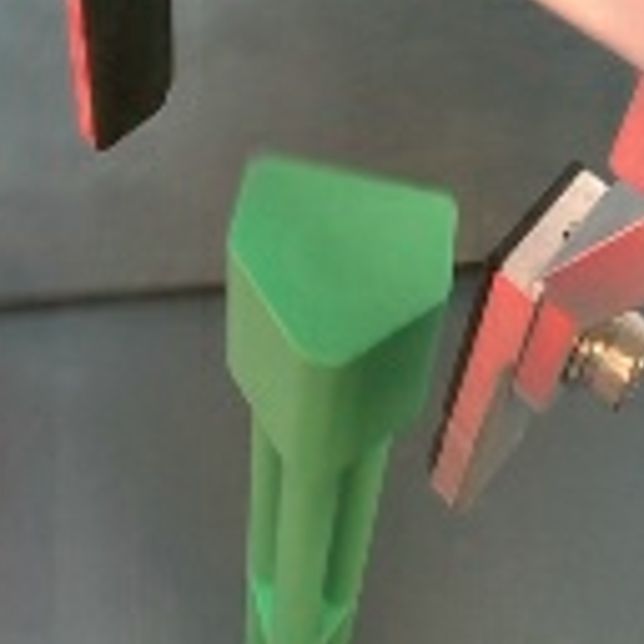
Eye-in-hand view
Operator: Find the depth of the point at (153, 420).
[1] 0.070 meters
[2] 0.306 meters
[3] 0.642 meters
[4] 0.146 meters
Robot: [2] 0.306 meters
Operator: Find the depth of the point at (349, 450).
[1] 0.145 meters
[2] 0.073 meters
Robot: [1] 0.145 meters
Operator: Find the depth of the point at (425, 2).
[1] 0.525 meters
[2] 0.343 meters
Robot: [2] 0.343 meters
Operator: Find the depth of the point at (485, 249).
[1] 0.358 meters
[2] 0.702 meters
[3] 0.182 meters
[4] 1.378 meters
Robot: [1] 0.358 meters
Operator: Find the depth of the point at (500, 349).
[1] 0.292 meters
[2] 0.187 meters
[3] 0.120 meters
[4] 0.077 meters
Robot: [3] 0.120 meters
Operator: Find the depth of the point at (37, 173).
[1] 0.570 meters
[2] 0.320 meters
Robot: [2] 0.320 meters
